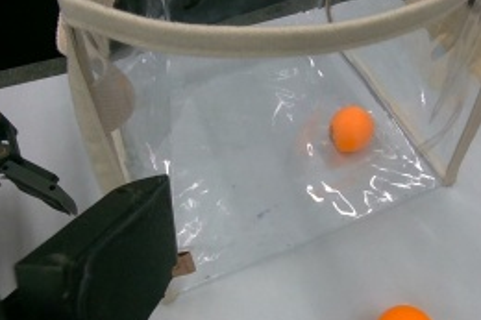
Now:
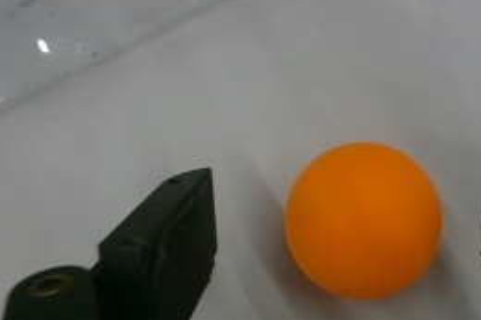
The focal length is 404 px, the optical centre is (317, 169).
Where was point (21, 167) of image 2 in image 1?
[257, 293]
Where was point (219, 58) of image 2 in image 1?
[343, 253]
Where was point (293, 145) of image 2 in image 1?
[374, 299]
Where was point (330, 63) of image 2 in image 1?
[392, 262]
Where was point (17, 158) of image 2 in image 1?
[255, 288]
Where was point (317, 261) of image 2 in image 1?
out of view
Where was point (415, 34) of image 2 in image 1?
[431, 252]
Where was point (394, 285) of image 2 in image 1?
out of view
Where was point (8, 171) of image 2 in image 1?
[252, 294]
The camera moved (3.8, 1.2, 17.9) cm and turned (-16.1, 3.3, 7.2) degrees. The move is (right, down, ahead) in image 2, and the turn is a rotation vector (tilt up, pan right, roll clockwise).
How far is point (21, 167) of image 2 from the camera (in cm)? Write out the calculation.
Same point in image 1: (257, 293)
Lens distortion: small
With the camera's turn undone = (257, 293) rotated by (16.1, -3.3, -7.2) degrees = (245, 184)
Shift in x = 245 − 21 = 224 px
Pixels from centre = 245 − 317 = -72 px
Depth = (focal length × move right − pixels from centre × move ahead) / shift = (404 × 3.8 − (-72) × 17.9) / 224 = (1535.2 − (-1288.8)) / 224 = 2824 / 224 = 12.6 cm
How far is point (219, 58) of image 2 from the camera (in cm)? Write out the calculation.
Same point in image 1: (343, 253)
Lens distortion: small
With the camera's turn undone = (343, 253) rotated by (16.1, -3.3, -7.2) degrees = (322, 136)
Shift in x = 322 − 219 = 103 px
Pixels from centre = 322 − 317 = 5 px
Depth = (focal length × move right − pixels from centre × move ahead) / shift = (404 × 3.8 − 5 × 17.9) / 103 = (1535.2 − 89.5) / 103 = 1445.7 / 103 = 14.0 cm
